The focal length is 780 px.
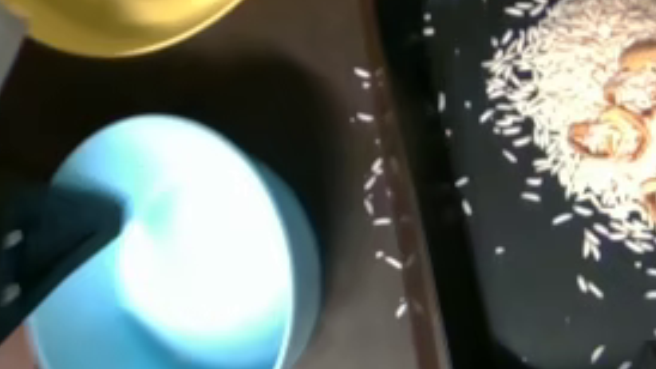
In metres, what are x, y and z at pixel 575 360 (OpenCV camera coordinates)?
(0.088, 0.062, 0.292)

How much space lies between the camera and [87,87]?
348 millimetres

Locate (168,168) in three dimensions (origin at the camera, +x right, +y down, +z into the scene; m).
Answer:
(-0.066, -0.007, 0.317)

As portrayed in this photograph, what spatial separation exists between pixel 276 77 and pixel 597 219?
0.442 ft

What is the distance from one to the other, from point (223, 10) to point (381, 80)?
0.07 metres

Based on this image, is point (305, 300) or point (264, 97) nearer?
point (305, 300)

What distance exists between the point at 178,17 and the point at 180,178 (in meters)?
0.07

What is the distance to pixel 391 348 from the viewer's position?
1.016 feet

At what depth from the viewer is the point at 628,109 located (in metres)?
0.28

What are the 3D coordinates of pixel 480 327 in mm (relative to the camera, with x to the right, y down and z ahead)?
(56, 52, 299)

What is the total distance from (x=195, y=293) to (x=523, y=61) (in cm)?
15.7

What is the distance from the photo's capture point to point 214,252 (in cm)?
31.5

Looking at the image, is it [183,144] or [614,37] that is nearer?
[614,37]

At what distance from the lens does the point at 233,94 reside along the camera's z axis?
328 mm

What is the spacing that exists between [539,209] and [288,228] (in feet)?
0.30

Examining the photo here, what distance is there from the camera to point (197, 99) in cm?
33.2

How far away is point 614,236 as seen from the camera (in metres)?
0.29

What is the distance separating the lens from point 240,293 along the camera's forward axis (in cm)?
31.1

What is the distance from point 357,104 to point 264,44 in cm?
4.8

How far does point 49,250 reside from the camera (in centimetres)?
27.3
